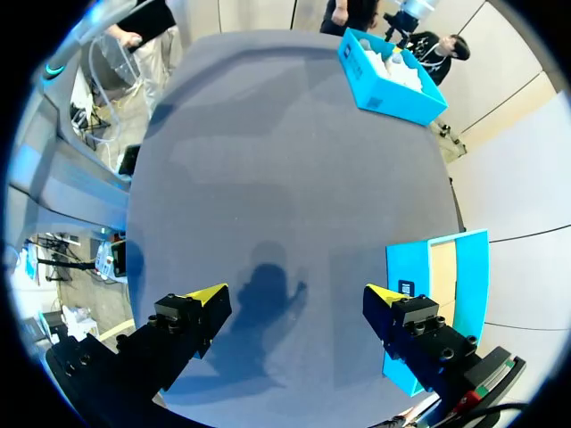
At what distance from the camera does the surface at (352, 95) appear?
19.2 in
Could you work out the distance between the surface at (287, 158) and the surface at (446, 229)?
20.4 in
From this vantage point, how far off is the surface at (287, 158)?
16.3 in
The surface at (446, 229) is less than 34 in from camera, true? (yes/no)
Yes
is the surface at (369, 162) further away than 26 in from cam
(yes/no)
No
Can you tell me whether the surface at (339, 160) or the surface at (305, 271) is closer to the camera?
The surface at (305, 271)
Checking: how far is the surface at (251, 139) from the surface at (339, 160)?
8.6 in
